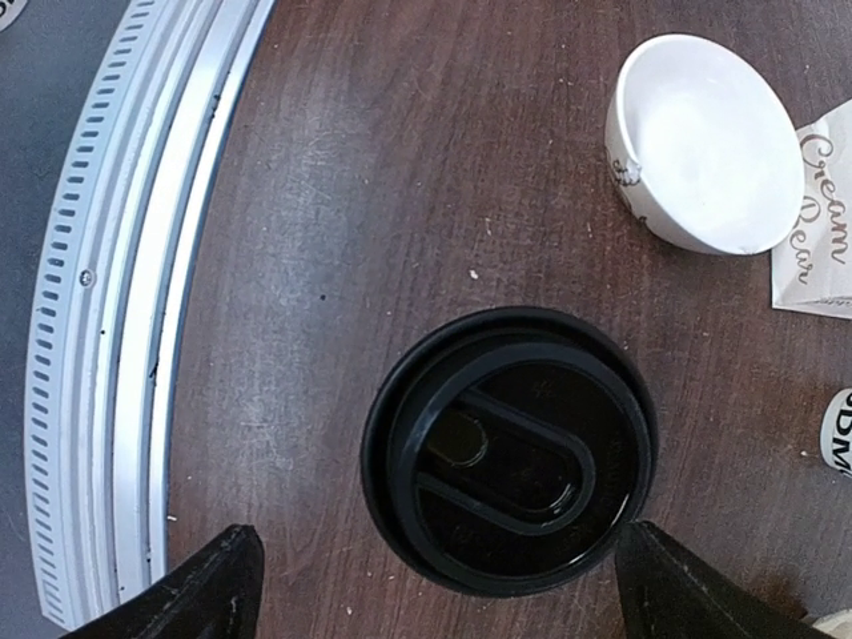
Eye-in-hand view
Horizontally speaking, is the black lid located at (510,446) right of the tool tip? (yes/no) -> Yes.
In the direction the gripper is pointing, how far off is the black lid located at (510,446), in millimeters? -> In the pointing direction, the distance still to close between the jaws and the black lid located at (510,446) is 26 mm.
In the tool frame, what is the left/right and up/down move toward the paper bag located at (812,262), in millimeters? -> The in-plane displacement from the gripper axis to the paper bag located at (812,262) amounts to 224 mm right and 35 mm up.
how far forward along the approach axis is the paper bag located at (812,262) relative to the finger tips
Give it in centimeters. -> Along the tool axis, the paper bag located at (812,262) sits beyond the tool tip by 13.6 cm.
